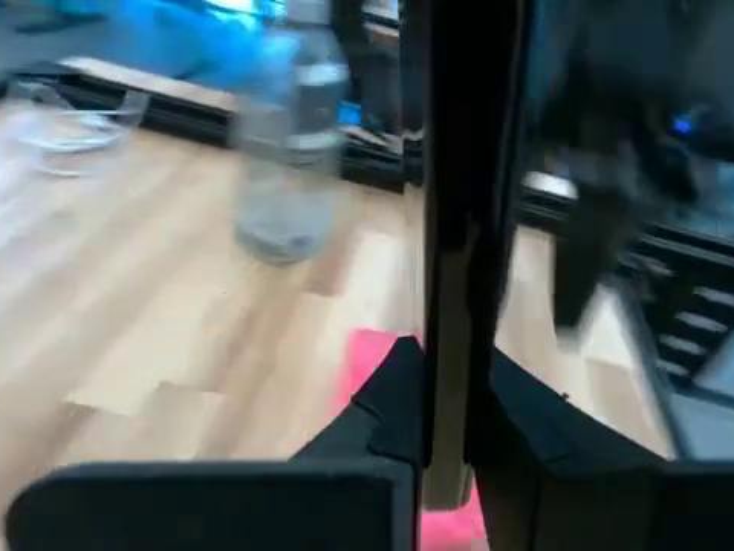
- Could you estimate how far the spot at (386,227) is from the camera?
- 53.0cm
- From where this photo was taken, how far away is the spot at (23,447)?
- 27.8cm
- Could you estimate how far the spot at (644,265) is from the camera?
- 57.3cm
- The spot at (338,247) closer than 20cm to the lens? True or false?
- false
